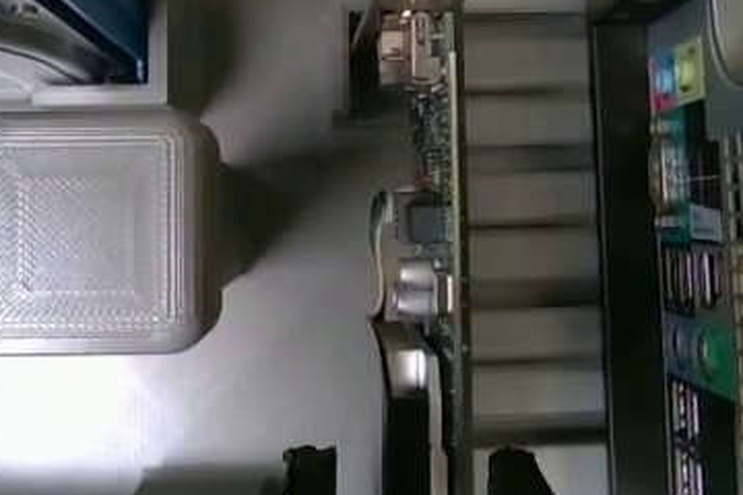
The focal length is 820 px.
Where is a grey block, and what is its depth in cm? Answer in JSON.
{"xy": [91, 234], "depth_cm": 9.4}
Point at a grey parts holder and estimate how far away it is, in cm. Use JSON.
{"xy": [246, 139], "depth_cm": 23.5}
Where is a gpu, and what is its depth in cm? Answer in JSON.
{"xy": [426, 262], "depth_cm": 16.4}
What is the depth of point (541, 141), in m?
0.242
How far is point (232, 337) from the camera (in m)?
0.231
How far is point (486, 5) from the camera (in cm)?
24.5
